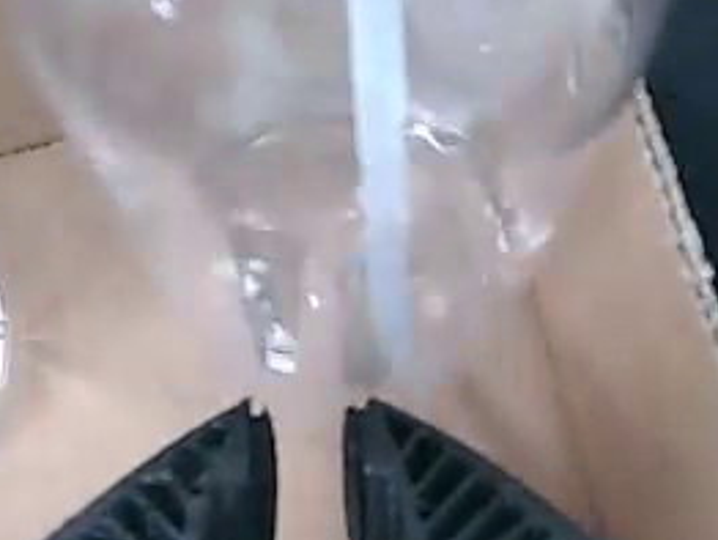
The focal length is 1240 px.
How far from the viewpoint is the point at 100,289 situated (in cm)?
15.9

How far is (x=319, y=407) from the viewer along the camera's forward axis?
150 mm

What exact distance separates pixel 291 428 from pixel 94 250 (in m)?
0.035

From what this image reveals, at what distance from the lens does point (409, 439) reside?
0.120 meters

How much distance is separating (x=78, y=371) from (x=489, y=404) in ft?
0.168

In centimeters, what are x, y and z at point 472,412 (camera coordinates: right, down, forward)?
(1.4, 1.8, 15.5)

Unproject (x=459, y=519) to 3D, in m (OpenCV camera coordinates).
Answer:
(0.009, 0.022, 0.110)

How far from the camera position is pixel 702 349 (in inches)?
4.20

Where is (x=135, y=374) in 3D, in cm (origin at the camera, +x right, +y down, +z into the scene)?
(-2.8, 1.3, 15.6)

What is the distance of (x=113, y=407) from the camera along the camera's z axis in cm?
15.4

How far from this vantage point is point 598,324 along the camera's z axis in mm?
133

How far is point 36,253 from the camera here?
0.160 meters

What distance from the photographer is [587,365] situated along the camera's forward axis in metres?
0.141

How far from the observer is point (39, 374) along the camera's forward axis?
0.510ft
